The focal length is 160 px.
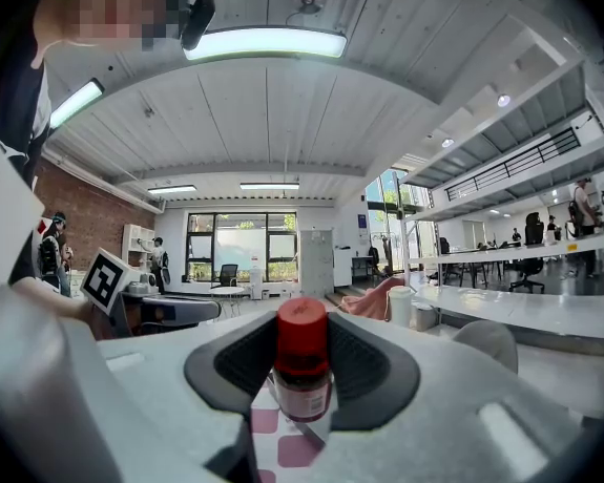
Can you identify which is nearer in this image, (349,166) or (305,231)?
(349,166)

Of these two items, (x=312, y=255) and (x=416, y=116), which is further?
(x=312, y=255)

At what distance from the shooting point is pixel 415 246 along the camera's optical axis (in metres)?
5.532

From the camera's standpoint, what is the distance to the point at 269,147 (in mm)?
2354

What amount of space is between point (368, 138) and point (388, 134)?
323 mm

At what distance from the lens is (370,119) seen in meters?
1.723

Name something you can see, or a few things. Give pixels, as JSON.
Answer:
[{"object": "small bottle", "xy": [300, 360]}]

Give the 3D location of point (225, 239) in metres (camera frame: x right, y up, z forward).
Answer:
(-2.353, 0.037, 4.624)

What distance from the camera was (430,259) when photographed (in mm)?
1185

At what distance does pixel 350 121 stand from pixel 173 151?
2897 millimetres

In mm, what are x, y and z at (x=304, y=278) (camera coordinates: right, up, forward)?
(52, -973, 4084)

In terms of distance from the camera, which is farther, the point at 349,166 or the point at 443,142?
the point at 443,142

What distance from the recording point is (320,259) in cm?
419.9

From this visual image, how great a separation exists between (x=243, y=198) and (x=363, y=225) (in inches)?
152.73

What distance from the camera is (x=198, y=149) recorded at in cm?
217.2

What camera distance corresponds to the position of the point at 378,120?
1725 millimetres

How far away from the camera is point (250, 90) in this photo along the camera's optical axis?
1294 mm

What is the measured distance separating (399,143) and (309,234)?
2945 millimetres
